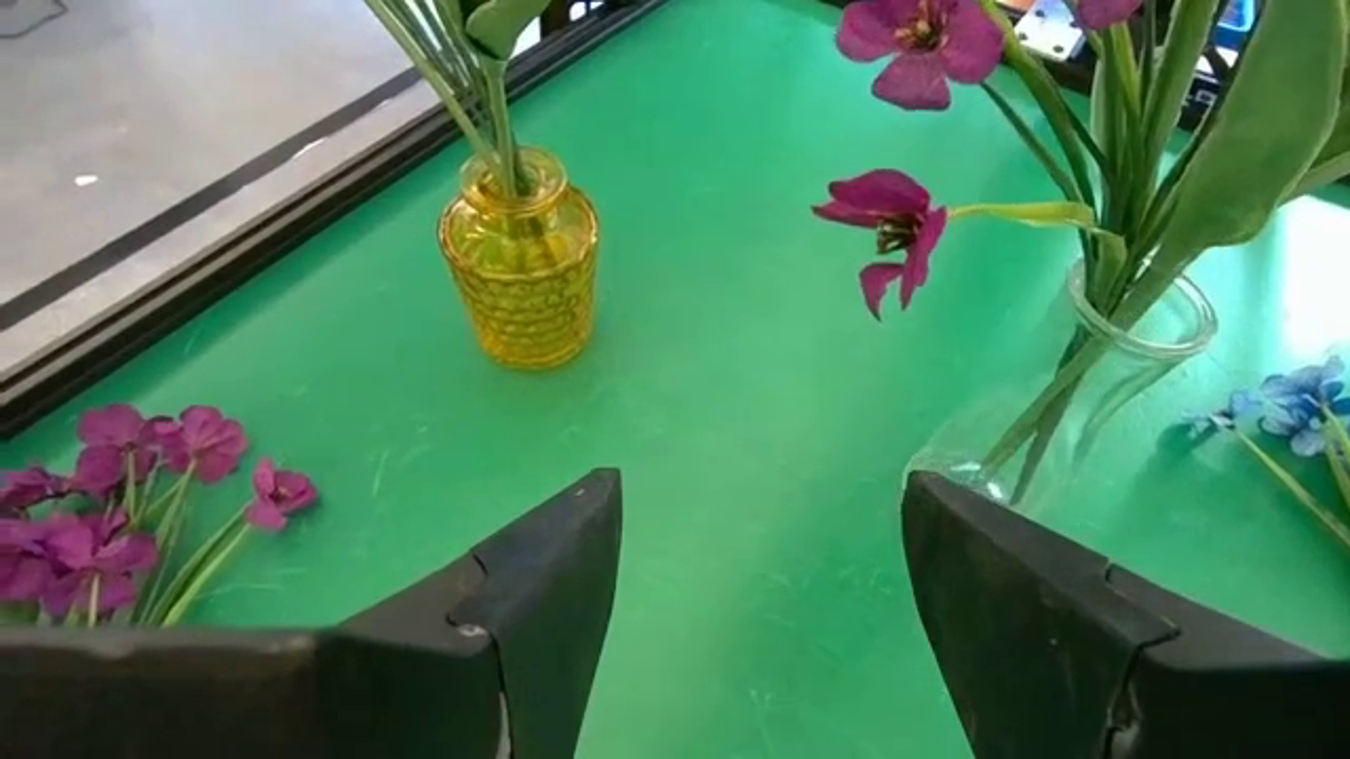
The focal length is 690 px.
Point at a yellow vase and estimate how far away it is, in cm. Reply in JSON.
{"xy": [517, 241], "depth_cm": 29.2}
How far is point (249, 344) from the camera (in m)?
0.347
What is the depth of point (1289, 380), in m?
0.351
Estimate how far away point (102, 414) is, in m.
0.299
